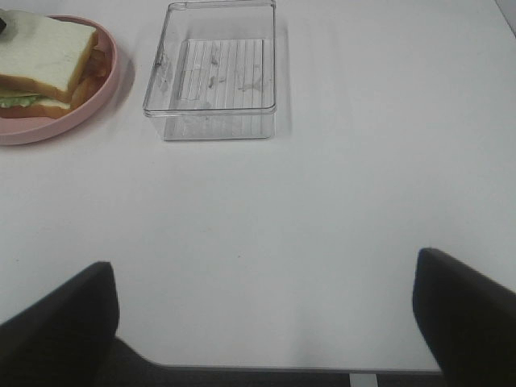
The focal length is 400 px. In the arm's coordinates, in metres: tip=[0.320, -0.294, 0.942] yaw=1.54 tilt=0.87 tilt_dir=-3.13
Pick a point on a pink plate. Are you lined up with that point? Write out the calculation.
Pink plate: pixel (17, 131)
Going straight down, the gripper lands at: (266, 355)
Offset right in the picture ≈ -0.268 m
Offset up in the picture ≈ 0.233 m
Picture right, in the arm's axes = (cos(yaw), sin(yaw)) = (cos(1.54), sin(1.54)) = (0.031, 1.000)
Picture up, in the arm's axes = (-sin(yaw), cos(yaw)) = (-1.000, 0.031)
Move = offset right × picture right + offset up × picture up = -0.268 × (0.031, 1.000) + 0.233 × (-1.000, 0.031) = (-0.241, -0.261) m
New position = tip + move = (0.320, -0.294) + (-0.241, -0.261) = (0.079, -0.555) m
Distance to move = √((-0.241)² + (-0.261)²) = 0.355 m
Lined up (within 0.02 m)? 0.355 ≥ 0.02, so no
